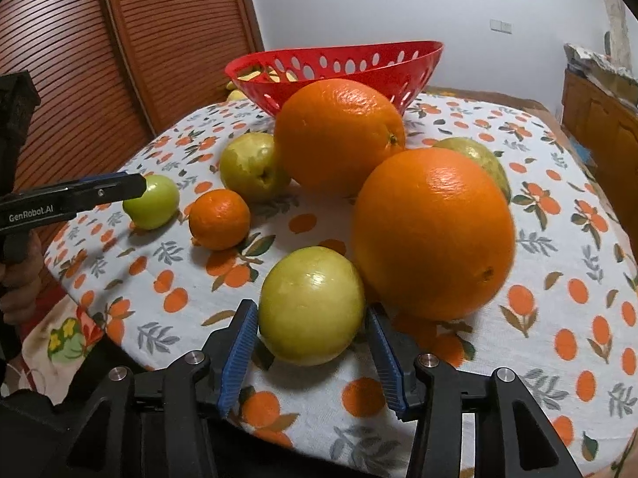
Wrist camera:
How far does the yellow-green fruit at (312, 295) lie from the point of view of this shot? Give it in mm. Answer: roughly 106 mm
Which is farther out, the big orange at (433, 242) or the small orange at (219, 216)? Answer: the small orange
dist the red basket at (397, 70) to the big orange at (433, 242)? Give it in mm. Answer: roughly 162 mm
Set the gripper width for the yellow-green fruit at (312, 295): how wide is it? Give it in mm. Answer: roughly 46 mm
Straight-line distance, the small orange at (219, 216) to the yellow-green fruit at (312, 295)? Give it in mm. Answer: roughly 98 mm
